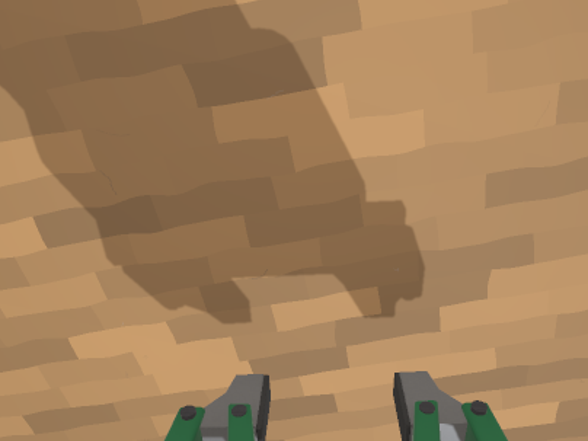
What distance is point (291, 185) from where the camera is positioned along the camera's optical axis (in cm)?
14.6

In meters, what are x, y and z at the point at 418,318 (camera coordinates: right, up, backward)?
(0.047, -0.037, -0.165)

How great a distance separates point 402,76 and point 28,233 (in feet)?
0.422

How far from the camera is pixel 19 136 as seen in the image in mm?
143

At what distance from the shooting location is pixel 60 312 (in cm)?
16.9

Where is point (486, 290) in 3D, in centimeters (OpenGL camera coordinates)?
(7.0, -2.6, -15.9)

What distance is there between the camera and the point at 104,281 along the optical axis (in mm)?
163

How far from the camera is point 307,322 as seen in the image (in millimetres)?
167

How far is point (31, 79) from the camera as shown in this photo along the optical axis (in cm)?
13.7

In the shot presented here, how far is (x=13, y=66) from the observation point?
13.6 centimetres

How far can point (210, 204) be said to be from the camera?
15.0 centimetres

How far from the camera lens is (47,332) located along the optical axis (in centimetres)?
17.3

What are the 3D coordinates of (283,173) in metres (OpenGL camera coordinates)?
(-0.003, 0.014, -0.145)
